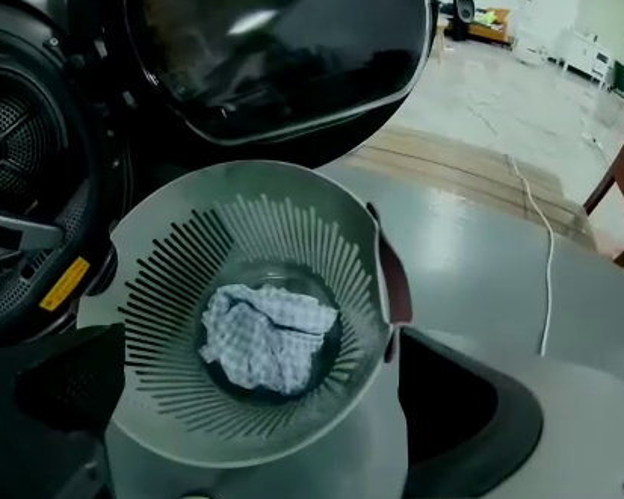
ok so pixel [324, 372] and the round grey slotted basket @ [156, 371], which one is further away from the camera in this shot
pixel [324, 372]
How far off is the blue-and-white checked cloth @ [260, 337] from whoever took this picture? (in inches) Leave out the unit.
14.9
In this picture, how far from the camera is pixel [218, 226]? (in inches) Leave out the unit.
14.8
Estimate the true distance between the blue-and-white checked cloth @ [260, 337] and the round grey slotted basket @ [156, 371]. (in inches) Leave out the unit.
6.9
